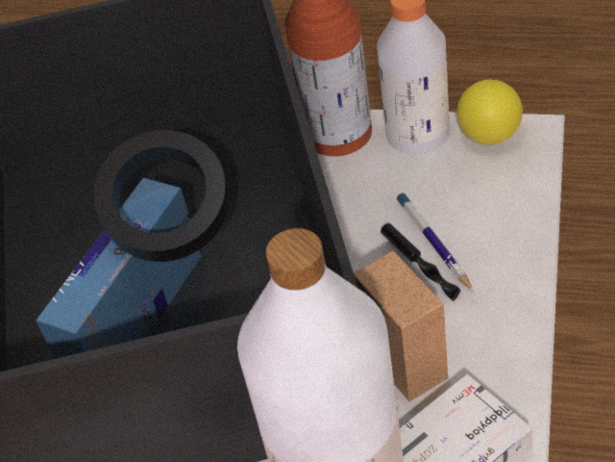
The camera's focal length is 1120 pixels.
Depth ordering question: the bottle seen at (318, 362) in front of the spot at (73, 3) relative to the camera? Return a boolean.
True
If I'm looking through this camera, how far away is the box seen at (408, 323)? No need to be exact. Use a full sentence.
Seen from the camera, the box seen at (408, 323) lies at a depth of 82 centimetres.
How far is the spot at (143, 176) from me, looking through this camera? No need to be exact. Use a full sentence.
Along the camera's viewing axis, the spot at (143, 176) is 110 centimetres out.
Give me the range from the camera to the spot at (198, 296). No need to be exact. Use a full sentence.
The photo places the spot at (198, 296) at a depth of 99 centimetres.
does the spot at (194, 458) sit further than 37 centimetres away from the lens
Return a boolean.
True
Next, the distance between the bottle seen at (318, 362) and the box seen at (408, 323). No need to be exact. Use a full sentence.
The box seen at (408, 323) lies at a distance from the bottle seen at (318, 362) of about 22 centimetres.
